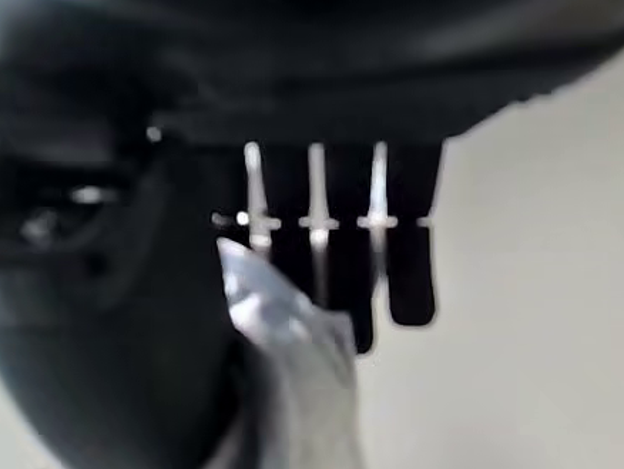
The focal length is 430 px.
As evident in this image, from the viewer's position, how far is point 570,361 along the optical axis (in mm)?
520

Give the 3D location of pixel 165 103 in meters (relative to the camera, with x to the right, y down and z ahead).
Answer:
(-0.020, -0.018, 0.061)

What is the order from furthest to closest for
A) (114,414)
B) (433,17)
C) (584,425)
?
(584,425)
(114,414)
(433,17)

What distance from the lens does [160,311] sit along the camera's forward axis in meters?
0.066

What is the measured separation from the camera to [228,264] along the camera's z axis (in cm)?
10.2

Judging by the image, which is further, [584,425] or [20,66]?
[584,425]

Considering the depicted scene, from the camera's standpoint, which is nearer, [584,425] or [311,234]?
[311,234]

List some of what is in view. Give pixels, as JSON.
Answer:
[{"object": "cloth", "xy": [294, 459]}]

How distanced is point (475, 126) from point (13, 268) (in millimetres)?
72

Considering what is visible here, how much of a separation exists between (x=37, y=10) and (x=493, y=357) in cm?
61.5

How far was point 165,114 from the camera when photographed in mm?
63

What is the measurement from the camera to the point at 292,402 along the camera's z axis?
87 millimetres

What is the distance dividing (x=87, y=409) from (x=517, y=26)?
8.1 centimetres

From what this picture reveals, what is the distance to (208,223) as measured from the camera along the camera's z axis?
0.250ft

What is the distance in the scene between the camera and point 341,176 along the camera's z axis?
0.113m

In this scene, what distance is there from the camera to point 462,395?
1.850 feet

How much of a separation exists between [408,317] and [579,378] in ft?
1.678

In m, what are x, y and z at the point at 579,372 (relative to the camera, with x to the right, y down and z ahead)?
(0.330, 0.170, 0.511)
